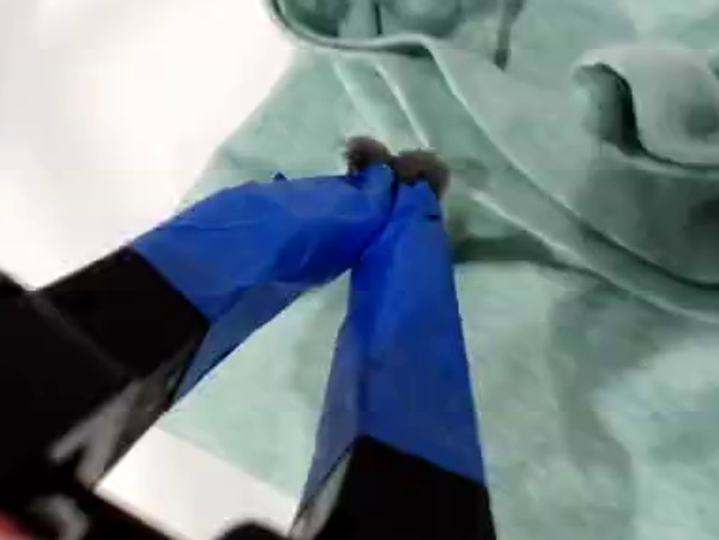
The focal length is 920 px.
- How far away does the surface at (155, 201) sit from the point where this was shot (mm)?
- 319 millimetres
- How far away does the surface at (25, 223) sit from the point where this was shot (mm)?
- 347 millimetres
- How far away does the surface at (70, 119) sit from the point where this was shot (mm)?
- 344 millimetres
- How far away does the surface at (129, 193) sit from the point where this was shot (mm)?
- 325 millimetres
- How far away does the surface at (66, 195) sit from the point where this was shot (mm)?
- 339 millimetres
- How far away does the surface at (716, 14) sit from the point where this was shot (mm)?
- 228 millimetres
